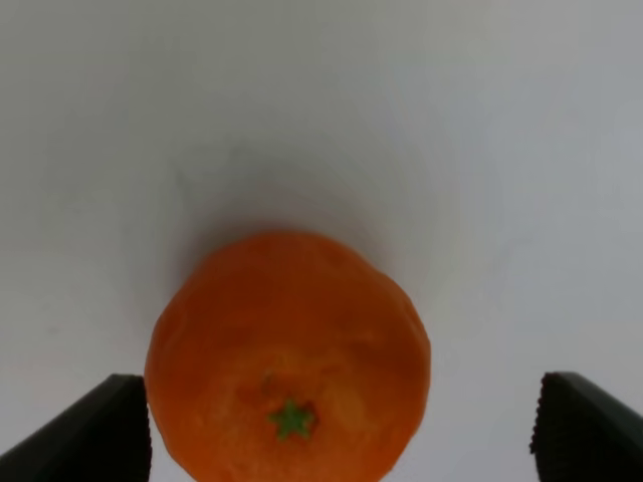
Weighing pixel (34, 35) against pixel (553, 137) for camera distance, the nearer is pixel (34, 35).
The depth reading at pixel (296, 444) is 13 centimetres.
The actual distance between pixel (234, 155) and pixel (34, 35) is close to 6 centimetres.
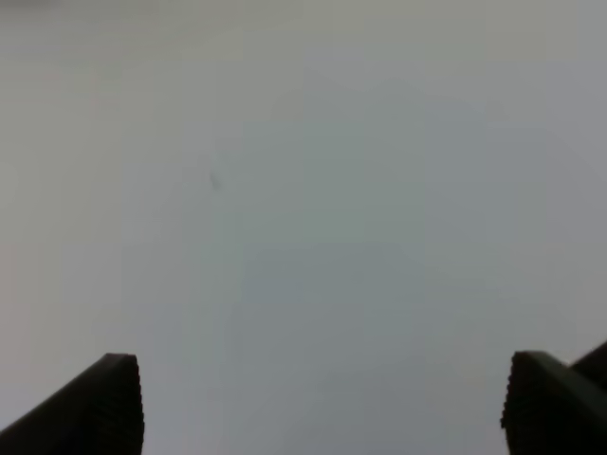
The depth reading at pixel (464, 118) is 35 centimetres.
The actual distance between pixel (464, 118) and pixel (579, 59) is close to 8 centimetres.
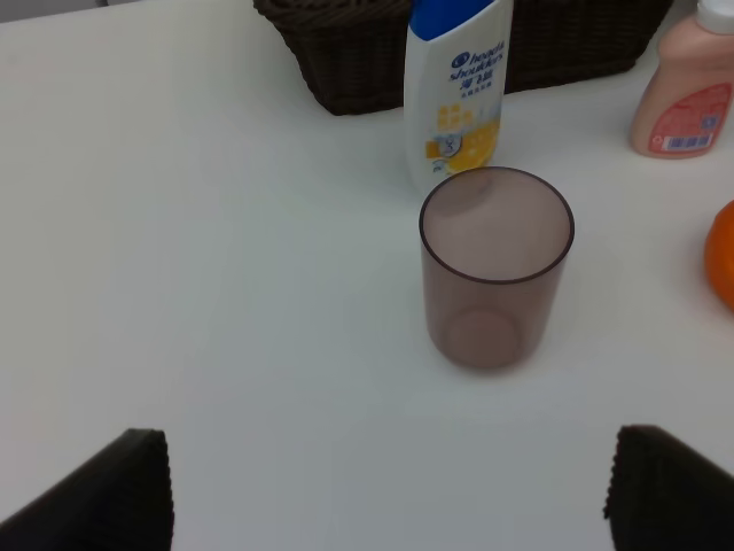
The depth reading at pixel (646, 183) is 46 centimetres.
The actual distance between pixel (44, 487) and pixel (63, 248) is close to 16 centimetres.
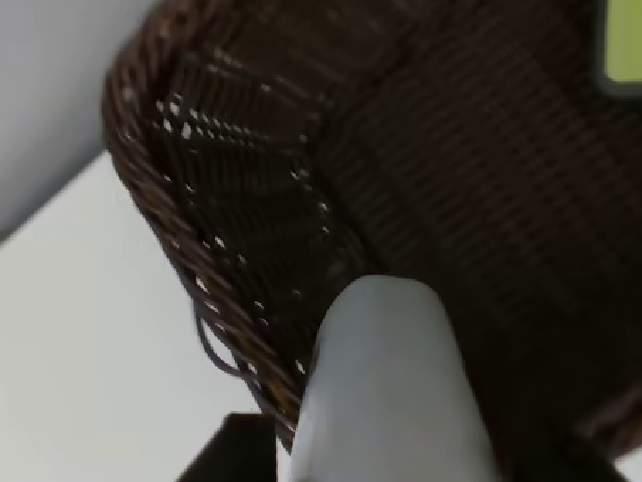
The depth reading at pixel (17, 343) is 43 centimetres.
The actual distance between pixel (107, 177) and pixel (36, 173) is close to 4 centimetres.
